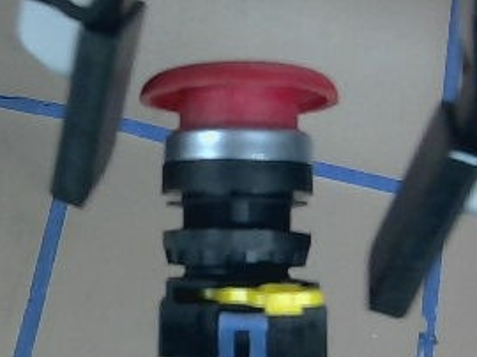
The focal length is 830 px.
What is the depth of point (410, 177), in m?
0.16
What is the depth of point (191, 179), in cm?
14.7
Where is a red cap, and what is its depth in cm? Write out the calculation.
Location: (219, 94)
Opposite edges: (142, 95), (336, 95)
Apparent span = 336 - 142 = 194 px
Actual span ≈ 3.6 cm
Distance from the camera = focal length × actual span / apparent span = 830 × 3.6 / 194 = 15.4 cm
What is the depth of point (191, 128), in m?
0.15
